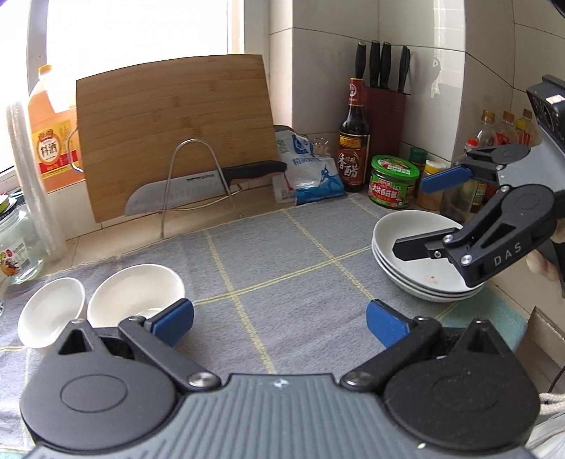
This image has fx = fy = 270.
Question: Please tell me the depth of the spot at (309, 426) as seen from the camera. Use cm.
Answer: approximately 4.4 cm

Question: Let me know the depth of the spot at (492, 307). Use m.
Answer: approximately 0.286 m

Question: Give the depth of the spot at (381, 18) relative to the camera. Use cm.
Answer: approximately 49.1 cm

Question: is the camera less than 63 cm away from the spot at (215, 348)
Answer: yes

